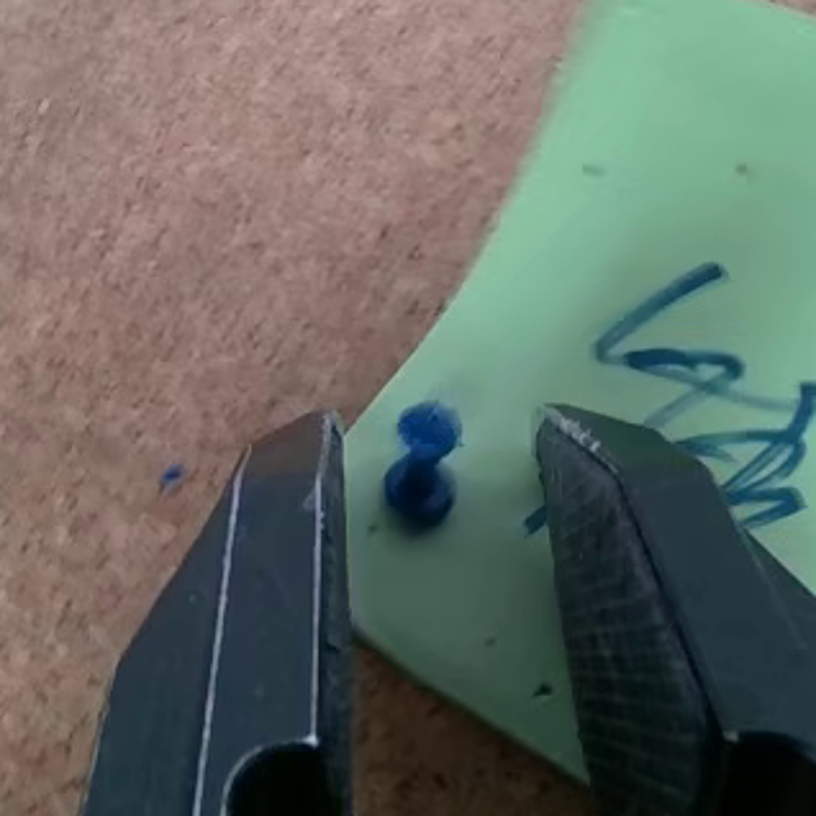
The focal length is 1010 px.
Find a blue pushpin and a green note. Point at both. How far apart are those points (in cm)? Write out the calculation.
Blue pushpin: at (419, 486), depth ≈ 10.4 cm
Green note: at (778, 242), depth ≈ 10.9 cm
Difference across the image ≈ 4.7 cm
Depth difference = 10.9 − 10.4 = 0.5 cm
Total distance = √(difference across the image² + depth difference²) = √(4.7² + 0.5²) = 4.7 cm
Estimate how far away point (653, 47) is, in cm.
13.0
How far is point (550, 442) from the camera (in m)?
0.10
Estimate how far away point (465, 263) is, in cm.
12.2
